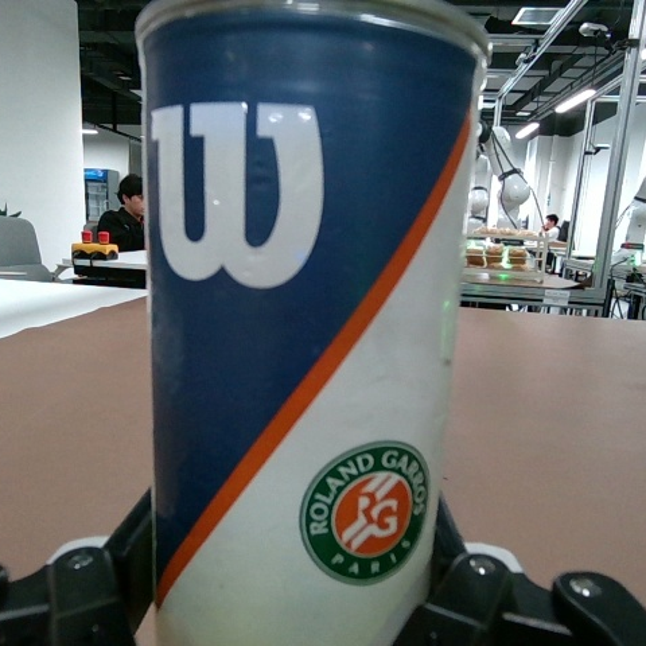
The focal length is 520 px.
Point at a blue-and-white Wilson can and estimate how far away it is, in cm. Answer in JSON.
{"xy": [311, 121], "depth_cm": 8.3}
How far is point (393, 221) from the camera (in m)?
0.089
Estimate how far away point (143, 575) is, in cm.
12.3
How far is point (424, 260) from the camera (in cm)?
9.4
